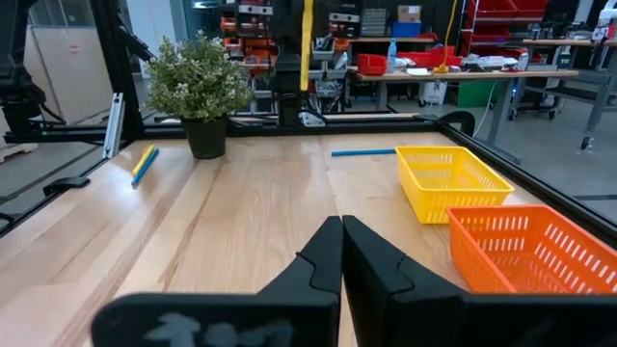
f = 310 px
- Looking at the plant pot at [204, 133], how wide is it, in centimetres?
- Probably around 6.9 centimetres.
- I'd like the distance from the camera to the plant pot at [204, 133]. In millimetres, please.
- That's 571 millimetres.
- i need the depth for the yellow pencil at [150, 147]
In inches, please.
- Its depth is about 25.2 inches.
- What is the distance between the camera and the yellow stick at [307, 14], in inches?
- Roughly 16.4 inches.
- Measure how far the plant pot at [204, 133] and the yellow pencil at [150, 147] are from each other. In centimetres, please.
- The distance is about 15.4 centimetres.
